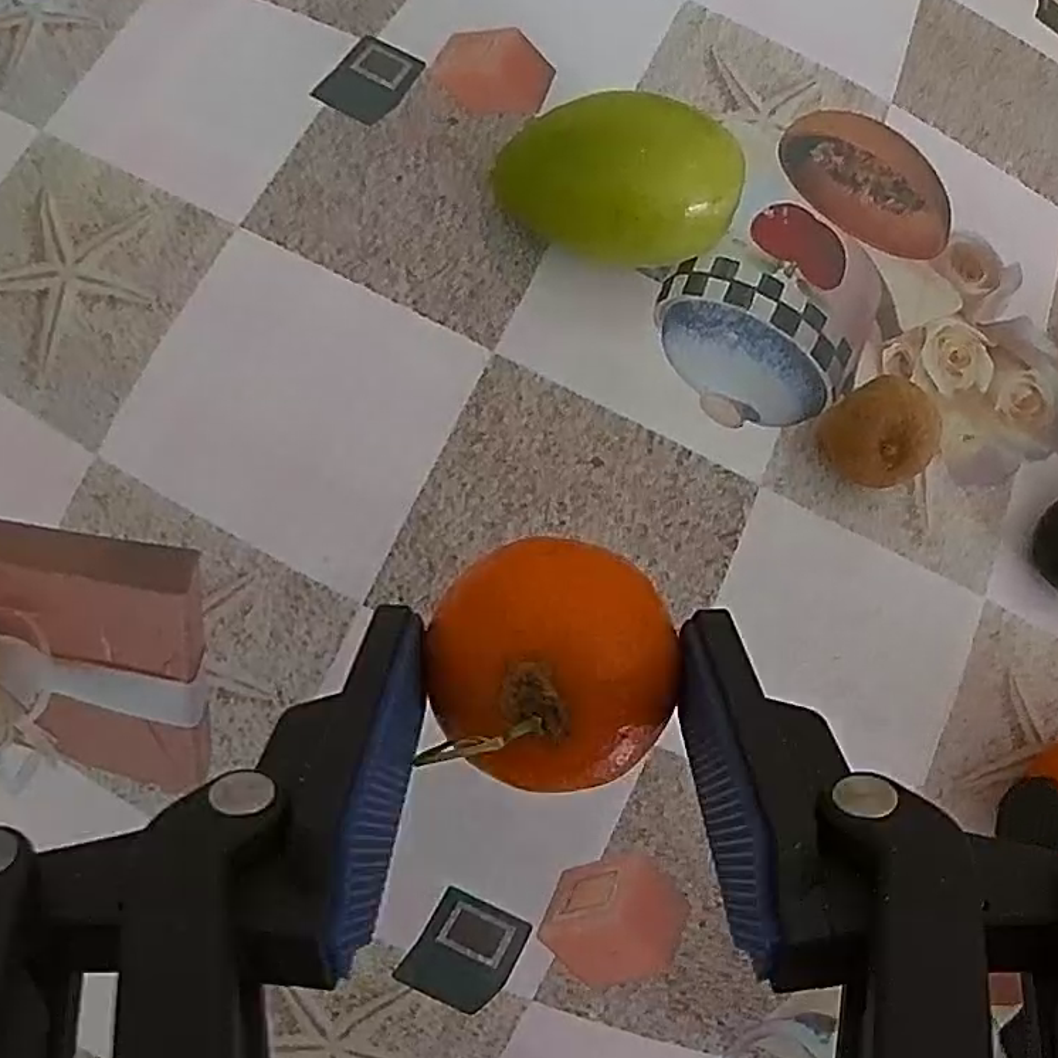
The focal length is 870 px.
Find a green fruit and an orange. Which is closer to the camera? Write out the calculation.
Green fruit: pixel (633, 179), depth ≈ 17.4 cm
Orange: pixel (553, 633), depth ≈ 11.2 cm
Compare the depths: 11.2 < 17.4
Closer: orange
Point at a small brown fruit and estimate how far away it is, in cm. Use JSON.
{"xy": [877, 434], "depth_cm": 17.9}
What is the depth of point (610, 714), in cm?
11.0
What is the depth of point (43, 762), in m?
0.151
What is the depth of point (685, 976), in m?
0.156
